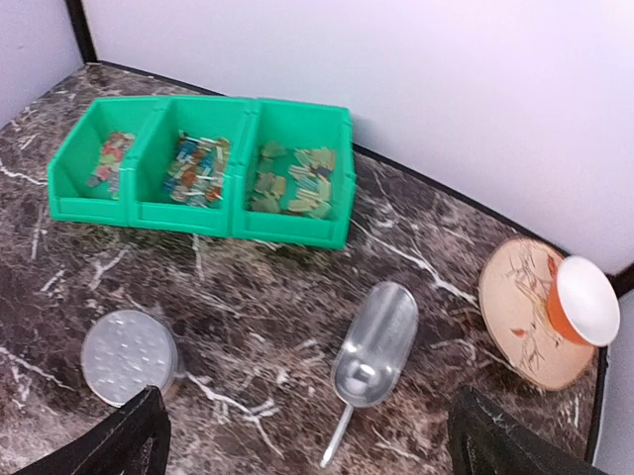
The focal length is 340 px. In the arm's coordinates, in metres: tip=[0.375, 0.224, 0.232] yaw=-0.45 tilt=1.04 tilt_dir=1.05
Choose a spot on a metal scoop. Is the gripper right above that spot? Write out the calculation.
Metal scoop: pixel (377, 343)
Going straight down, the gripper lands at: (283, 430)
Error right in the image ≈ 0.077 m
Error up in the image ≈ 0.071 m
Image right, in the arm's axes = (cos(yaw), sin(yaw)) = (cos(-0.45), sin(-0.45)) = (0.900, -0.435)
Image up, in the arm's axes = (-sin(yaw), cos(yaw)) = (0.435, 0.900)
Move = error right · image right + error up · image up = 0.077 · (0.900, -0.435) + 0.071 · (0.435, 0.900) = (0.100, 0.030) m
New position = tip + move = (0.375, 0.224) + (0.100, 0.030) = (0.475, 0.254) m
Distance to move = √(0.100² + 0.030²) = 0.104 m
Lined up (within 0.02 m)? 0.104 ≥ 0.02, so no
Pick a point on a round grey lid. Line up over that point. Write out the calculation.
Round grey lid: pixel (129, 351)
Going straight down, the gripper lands at: (283, 430)
Error right in the image ≈ -0.130 m
Error up in the image ≈ 0.049 m
Image right, in the arm's axes = (cos(yaw), sin(yaw)) = (cos(-0.45), sin(-0.45)) = (0.900, -0.435)
Image up, in the arm's axes = (-sin(yaw), cos(yaw)) = (0.435, 0.900)
Move = error right · image right + error up · image up = -0.130 · (0.900, -0.435) + 0.049 · (0.435, 0.900) = (-0.096, 0.101) m
New position = tip + move = (0.375, 0.224) + (-0.096, 0.101) = (0.279, 0.325) m
Distance to move = √((-0.096)² + 0.101²) = 0.139 m
Already lined up (within 0.02 m)? 0.139 ≥ 0.02, so no
